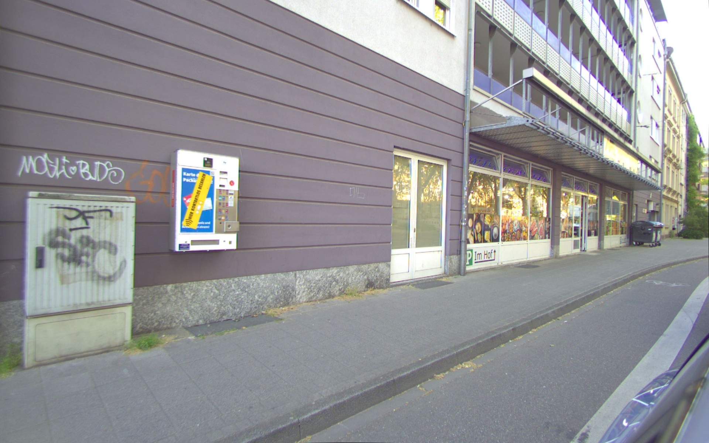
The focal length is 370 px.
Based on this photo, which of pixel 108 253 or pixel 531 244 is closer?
pixel 108 253

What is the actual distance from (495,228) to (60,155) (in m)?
9.01

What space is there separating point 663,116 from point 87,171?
3701 centimetres

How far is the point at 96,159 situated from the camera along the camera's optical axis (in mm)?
3535

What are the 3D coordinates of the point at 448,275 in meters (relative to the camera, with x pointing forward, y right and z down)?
(7.73, 2.08, 1.18)

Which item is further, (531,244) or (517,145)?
(531,244)

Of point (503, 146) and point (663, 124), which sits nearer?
point (503, 146)

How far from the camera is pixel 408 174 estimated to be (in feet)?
23.4

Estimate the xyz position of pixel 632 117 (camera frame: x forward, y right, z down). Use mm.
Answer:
(21161, 16343, -5565)

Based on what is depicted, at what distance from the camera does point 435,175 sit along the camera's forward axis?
7.77 m

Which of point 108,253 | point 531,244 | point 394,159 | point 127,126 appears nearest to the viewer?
point 108,253

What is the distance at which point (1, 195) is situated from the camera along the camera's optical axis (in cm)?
306

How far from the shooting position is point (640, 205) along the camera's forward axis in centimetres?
2305

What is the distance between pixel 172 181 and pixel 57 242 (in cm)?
121

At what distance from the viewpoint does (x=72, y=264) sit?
10.3ft

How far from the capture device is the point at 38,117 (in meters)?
3.21

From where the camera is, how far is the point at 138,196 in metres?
3.78

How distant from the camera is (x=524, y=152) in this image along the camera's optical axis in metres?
10.5

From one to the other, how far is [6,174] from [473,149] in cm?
900

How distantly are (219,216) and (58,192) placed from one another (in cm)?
144

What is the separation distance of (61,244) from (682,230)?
171 feet

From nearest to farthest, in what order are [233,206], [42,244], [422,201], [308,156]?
1. [42,244]
2. [233,206]
3. [308,156]
4. [422,201]

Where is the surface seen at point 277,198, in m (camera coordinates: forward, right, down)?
(4.91, -0.97, -0.24)
